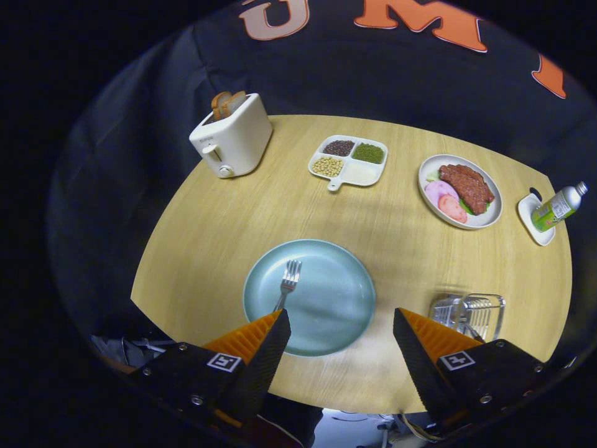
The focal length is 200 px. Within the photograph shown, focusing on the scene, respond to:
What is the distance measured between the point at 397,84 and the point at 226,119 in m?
0.469

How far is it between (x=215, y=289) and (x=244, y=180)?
290 mm

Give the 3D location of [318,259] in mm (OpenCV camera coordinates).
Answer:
(32, 66, 325)

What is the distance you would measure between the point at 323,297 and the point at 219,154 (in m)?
0.387

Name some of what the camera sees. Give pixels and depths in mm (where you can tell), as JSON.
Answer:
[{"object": "pale blue plate", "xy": [337, 298], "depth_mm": 287}, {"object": "wire cutlery holder", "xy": [467, 314]}, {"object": "bottle", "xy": [558, 206]}, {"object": "metal fork", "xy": [288, 282], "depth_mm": 317}, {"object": "white toaster", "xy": [232, 140], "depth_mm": 376}]

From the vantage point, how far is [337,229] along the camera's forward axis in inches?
13.95

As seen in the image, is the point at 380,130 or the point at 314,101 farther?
the point at 314,101

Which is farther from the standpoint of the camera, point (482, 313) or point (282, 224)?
point (282, 224)

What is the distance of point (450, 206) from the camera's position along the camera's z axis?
0.301 meters

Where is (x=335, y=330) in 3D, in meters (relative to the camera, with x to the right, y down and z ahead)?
(0.048, 0.182, 0.263)

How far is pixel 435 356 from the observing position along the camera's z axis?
0.060m

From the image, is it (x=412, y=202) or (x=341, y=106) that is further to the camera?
(x=341, y=106)

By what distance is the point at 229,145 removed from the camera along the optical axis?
0.385 m

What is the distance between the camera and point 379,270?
29.9 centimetres

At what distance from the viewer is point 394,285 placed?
280mm

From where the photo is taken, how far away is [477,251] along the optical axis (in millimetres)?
259

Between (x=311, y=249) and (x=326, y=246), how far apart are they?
0.086 ft

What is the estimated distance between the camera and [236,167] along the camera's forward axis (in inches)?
17.50
